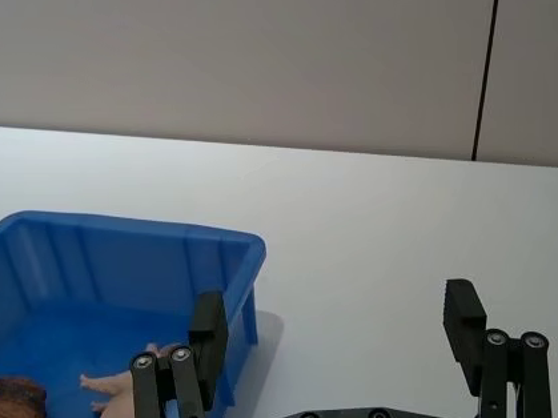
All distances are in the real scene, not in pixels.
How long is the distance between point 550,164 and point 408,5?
8.84 inches

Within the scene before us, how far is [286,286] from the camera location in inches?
15.74

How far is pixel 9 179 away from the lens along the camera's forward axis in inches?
21.63

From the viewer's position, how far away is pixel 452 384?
32.1 centimetres

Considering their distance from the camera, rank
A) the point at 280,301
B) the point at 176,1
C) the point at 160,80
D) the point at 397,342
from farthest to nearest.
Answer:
the point at 160,80 → the point at 176,1 → the point at 280,301 → the point at 397,342

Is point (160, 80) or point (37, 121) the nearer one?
point (160, 80)

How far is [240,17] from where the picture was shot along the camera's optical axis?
0.521m

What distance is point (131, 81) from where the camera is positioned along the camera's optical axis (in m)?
0.591

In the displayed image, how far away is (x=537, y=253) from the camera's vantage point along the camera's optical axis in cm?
41.4

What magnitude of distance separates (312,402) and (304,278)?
0.108 metres

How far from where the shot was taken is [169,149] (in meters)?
0.586

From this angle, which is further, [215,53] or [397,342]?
[215,53]

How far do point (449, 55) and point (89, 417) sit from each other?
42.1 cm

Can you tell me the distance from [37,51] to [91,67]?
0.064m

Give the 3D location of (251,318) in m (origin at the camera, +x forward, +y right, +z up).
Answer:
(0.334, -0.017, -0.068)

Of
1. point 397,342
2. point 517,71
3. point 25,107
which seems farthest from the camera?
point 25,107

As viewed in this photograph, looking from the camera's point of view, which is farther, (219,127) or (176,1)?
(219,127)

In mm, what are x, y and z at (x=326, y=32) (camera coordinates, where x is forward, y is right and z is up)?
(508, 48, 176)

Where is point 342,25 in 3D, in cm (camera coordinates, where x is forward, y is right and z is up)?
(50.1, 6.3, 18.0)

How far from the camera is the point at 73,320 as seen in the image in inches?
14.83

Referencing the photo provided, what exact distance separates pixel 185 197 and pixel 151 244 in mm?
168

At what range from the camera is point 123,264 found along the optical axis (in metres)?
0.358

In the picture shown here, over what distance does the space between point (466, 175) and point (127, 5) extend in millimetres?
390
